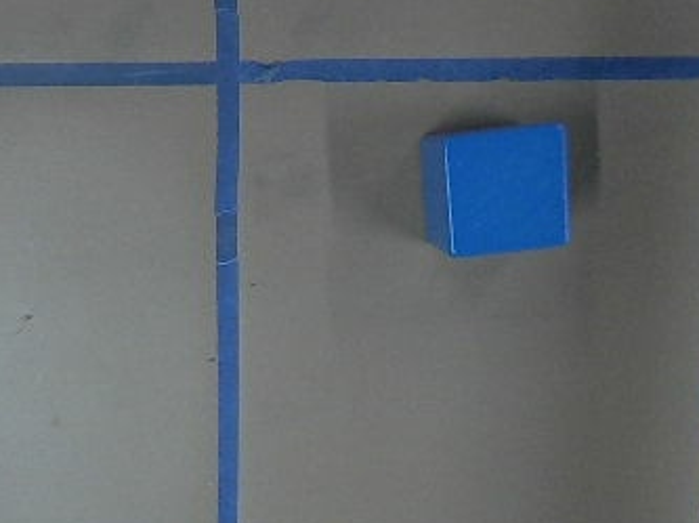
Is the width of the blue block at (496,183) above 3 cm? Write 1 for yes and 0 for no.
1
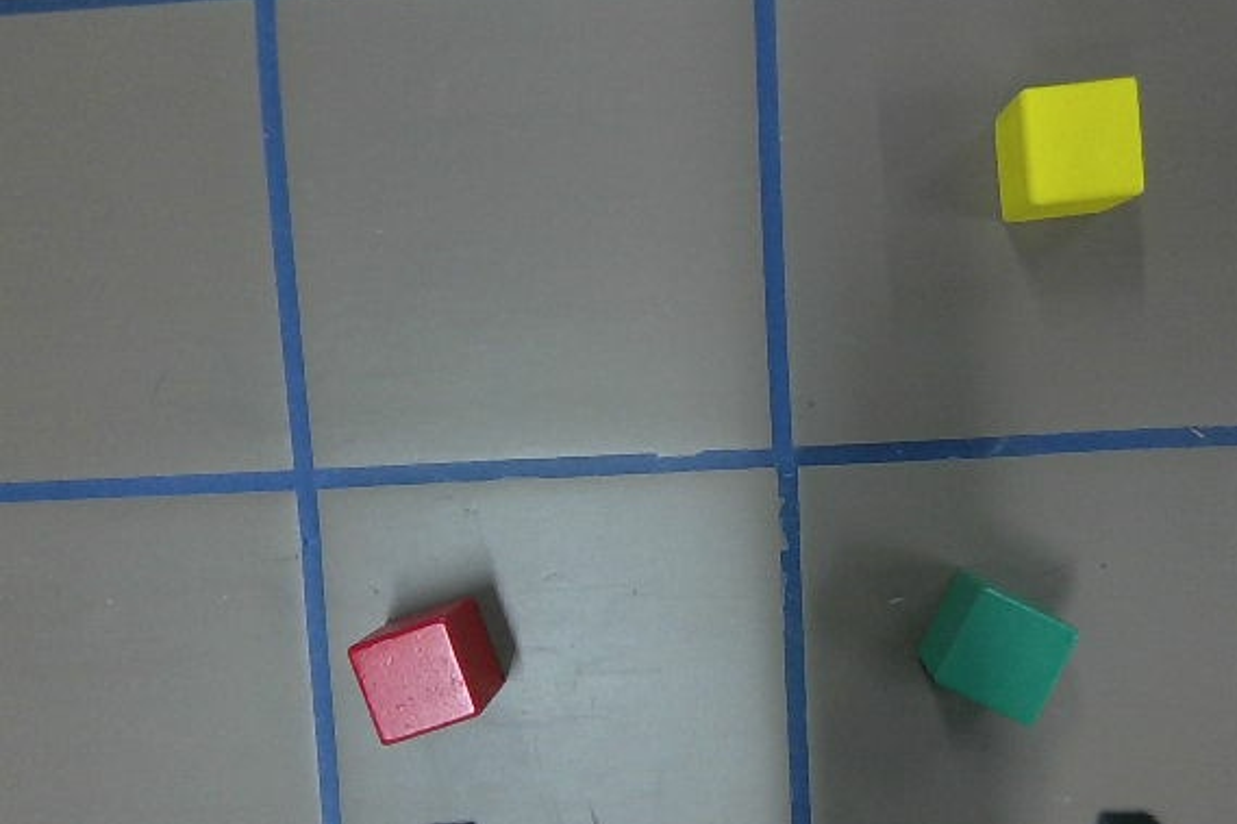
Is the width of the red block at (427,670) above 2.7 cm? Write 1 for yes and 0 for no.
1
